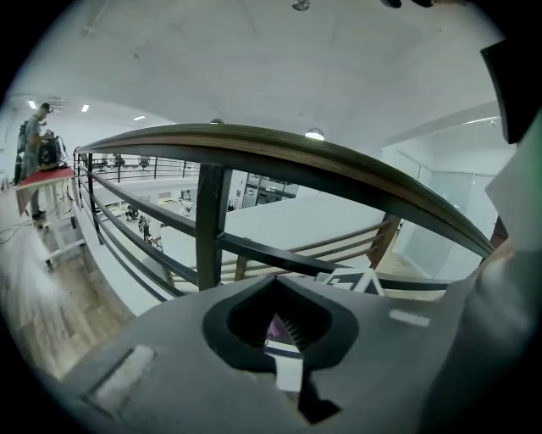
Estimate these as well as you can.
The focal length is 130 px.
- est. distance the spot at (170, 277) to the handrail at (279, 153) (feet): 13.1
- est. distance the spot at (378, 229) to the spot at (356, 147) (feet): 7.7
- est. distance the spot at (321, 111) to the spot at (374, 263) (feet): 13.7
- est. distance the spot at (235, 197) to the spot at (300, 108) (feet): 19.4
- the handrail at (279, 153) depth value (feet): 0.6
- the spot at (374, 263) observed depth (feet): 4.9
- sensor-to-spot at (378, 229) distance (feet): 4.9
